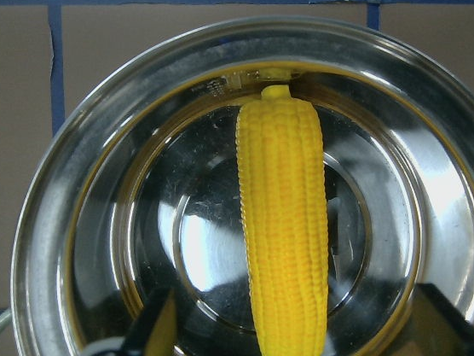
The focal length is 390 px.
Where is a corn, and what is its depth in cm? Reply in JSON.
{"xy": [278, 136], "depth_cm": 20.6}
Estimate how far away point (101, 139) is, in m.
0.18
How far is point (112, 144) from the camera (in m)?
0.19
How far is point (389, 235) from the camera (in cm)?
26.0
